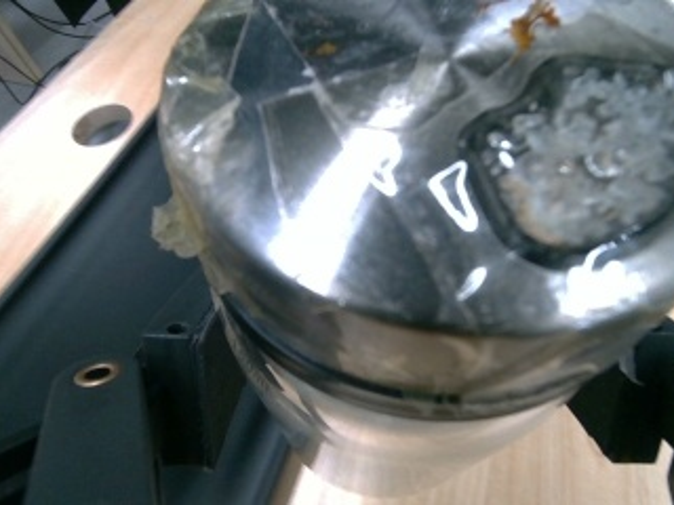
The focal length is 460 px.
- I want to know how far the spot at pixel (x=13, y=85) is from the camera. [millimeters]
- 1399 mm
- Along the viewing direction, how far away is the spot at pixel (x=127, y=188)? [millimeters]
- 314 mm
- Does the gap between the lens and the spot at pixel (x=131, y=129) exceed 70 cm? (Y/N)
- N
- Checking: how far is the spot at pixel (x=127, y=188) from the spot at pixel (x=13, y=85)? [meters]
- 1.451 m
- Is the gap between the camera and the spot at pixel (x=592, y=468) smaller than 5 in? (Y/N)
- N
